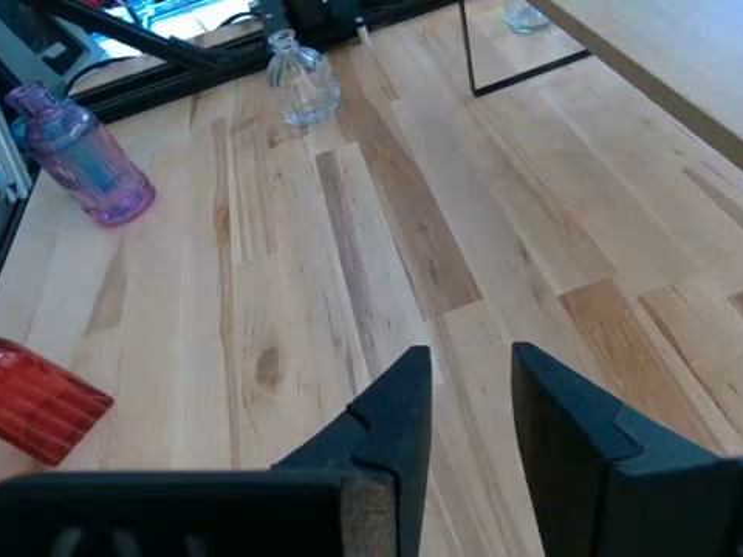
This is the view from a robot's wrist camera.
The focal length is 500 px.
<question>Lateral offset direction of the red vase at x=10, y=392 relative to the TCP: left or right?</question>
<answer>The red vase at x=10, y=392? left.</answer>
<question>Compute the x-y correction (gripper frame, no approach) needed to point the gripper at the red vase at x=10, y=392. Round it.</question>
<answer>Shift 10 in left and 4 in down.</answer>
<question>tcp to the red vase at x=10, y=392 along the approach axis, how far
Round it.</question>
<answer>About 6 in, forward only.</answer>
